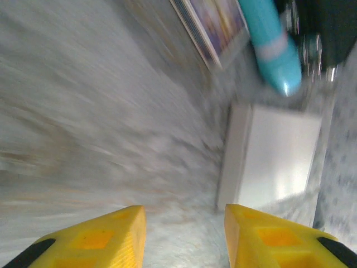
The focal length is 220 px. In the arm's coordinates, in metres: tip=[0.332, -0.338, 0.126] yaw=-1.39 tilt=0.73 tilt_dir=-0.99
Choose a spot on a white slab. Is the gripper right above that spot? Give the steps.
White slab: at (279, 162)
Going straight down, the gripper lands at: (98, 158)
Offset right in the image ≈ 0.231 m
Offset up in the image ≈ -0.042 m
Image right, in the arm's axes = (cos(yaw), sin(yaw)) = (cos(-1.39), sin(-1.39)) = (0.180, -0.984)
Image up, in the arm's axes = (-sin(yaw), cos(yaw)) = (0.984, 0.180)
Move = offset right × image right + offset up × image up = 0.231 × (0.180, -0.984) + (-0.042) × (0.984, 0.180) = (0.000, -0.235) m
New position = tip + move = (0.332, -0.338) + (0.000, -0.235) = (0.332, -0.573) m
Distance to move = √(0.000² + (-0.235)²) = 0.235 m
Lined up (within 0.02 m)? 0.235 ≥ 0.02, so no
